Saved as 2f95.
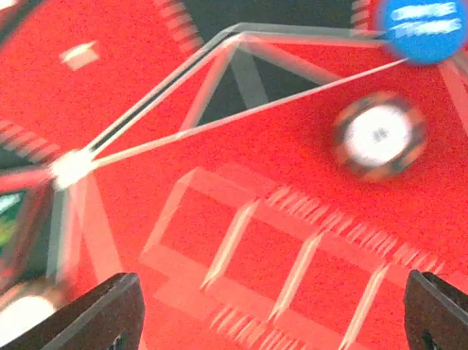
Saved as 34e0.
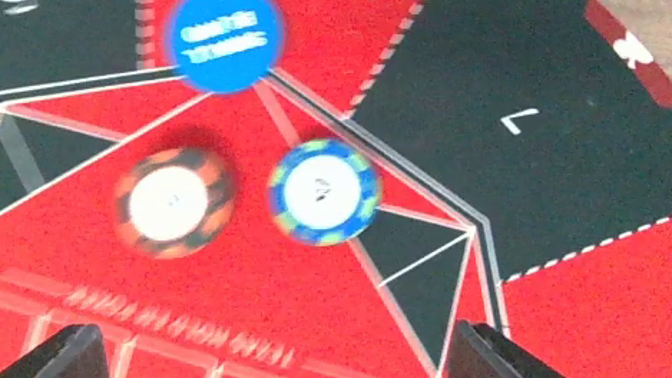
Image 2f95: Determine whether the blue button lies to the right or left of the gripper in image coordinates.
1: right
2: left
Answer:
1
